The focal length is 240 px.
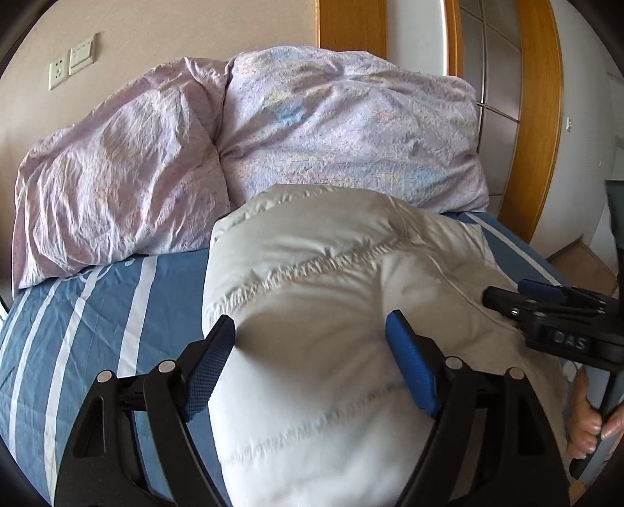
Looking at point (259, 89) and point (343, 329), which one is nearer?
point (343, 329)

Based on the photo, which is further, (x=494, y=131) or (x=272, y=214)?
(x=494, y=131)

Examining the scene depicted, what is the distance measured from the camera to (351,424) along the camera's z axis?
0.078m

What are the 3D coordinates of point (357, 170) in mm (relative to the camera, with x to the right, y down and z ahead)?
(73, -131, 359)

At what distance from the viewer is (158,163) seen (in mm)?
294

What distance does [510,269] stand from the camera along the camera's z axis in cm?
30.4

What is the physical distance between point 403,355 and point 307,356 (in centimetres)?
4.4

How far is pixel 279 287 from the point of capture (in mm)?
137

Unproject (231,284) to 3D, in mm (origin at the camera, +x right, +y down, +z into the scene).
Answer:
(-50, 19, 146)

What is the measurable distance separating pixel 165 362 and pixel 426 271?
152 mm

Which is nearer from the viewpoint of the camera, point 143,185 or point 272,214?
point 272,214

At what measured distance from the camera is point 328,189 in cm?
19.6

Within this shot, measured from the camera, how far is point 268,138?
0.358 metres

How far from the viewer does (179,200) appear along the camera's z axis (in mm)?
305

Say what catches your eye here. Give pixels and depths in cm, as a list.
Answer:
- white padded jacket (331, 273): 14.4 cm
- lilac pillows (273, 136): 35.8 cm

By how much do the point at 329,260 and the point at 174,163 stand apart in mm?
295

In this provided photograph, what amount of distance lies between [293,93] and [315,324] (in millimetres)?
343

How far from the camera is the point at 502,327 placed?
0.366ft
